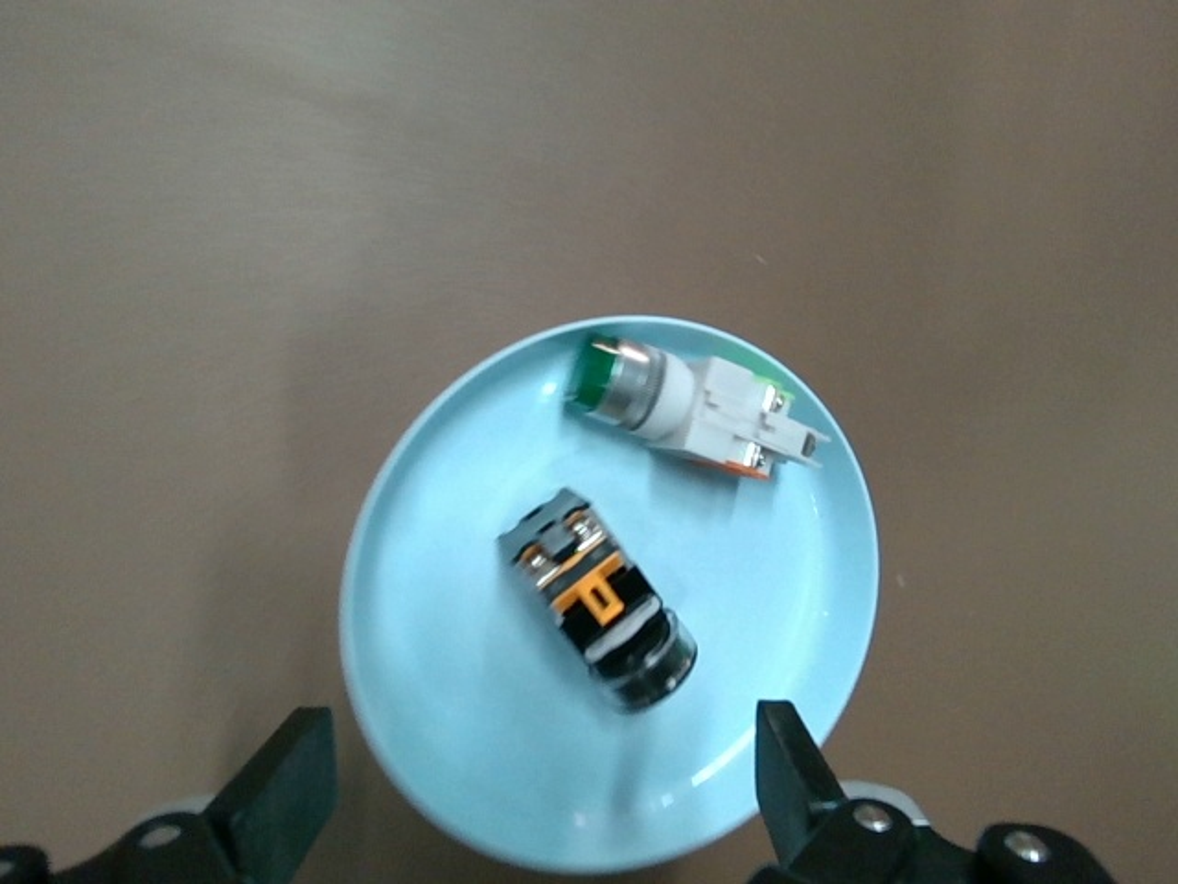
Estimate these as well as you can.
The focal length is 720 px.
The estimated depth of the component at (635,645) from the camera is twenty-two centimetres.
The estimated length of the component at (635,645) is seven centimetres.
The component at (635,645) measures three centimetres across.
